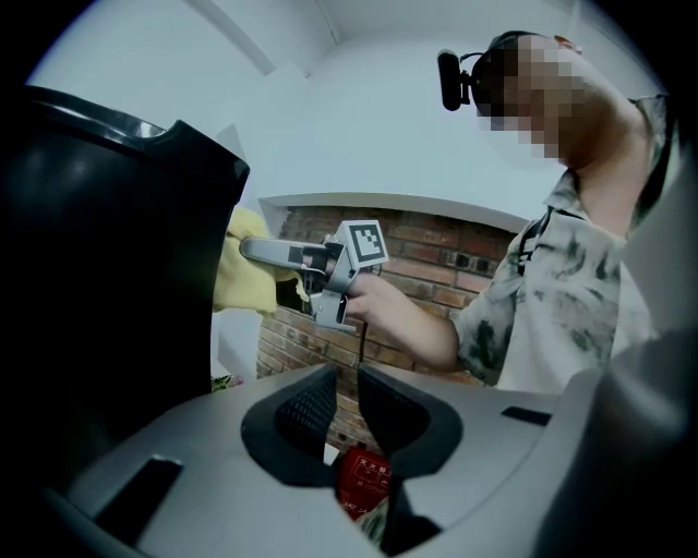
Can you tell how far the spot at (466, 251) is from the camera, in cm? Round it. Approximately 45 centimeters
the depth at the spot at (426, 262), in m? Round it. Approximately 0.50 meters
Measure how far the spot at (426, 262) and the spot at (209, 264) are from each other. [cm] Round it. Approximately 54 centimeters
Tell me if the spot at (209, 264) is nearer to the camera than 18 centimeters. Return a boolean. True
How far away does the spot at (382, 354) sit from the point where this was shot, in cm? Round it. Approximately 52 centimeters
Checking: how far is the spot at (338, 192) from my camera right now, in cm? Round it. Approximately 45 centimeters
